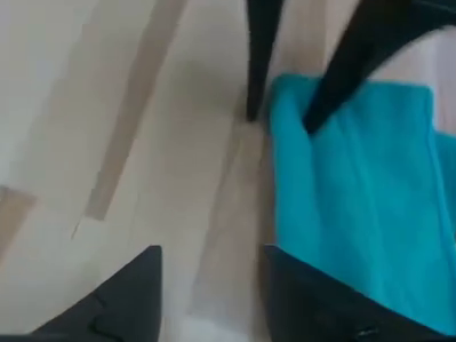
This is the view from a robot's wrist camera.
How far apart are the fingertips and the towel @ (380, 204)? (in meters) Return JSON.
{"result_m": 0.13}
